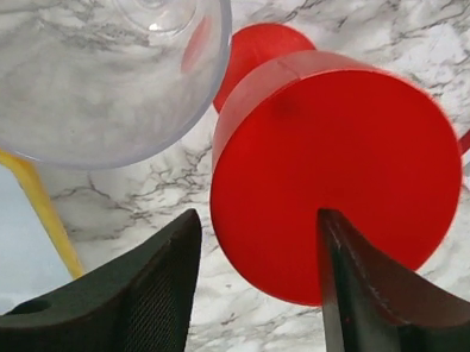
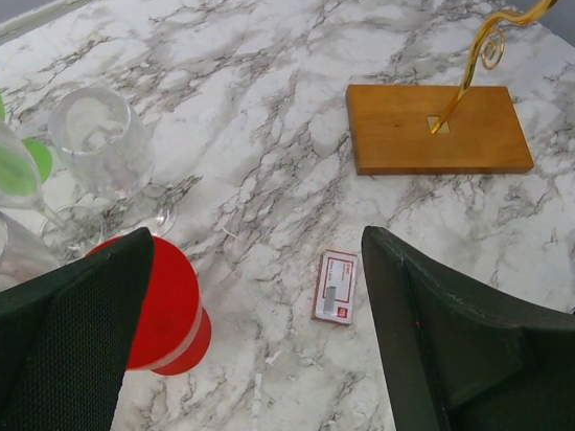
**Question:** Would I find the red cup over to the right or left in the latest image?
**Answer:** left

